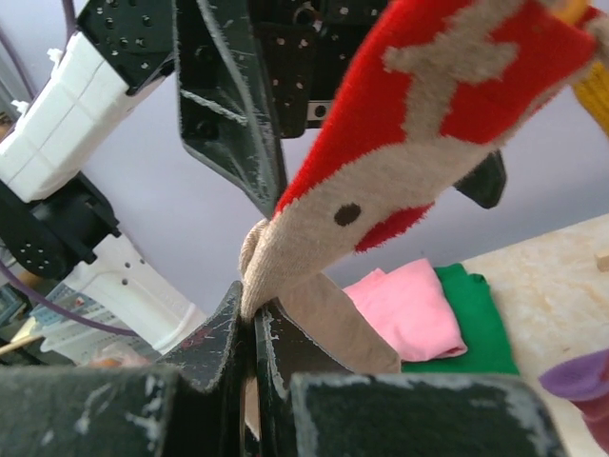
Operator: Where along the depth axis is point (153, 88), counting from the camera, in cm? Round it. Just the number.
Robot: 30
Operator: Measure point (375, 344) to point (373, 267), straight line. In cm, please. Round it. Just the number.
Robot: 59
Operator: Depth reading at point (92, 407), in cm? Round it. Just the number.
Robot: 3
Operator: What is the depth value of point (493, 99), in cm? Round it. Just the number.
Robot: 8
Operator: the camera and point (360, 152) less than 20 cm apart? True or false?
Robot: True
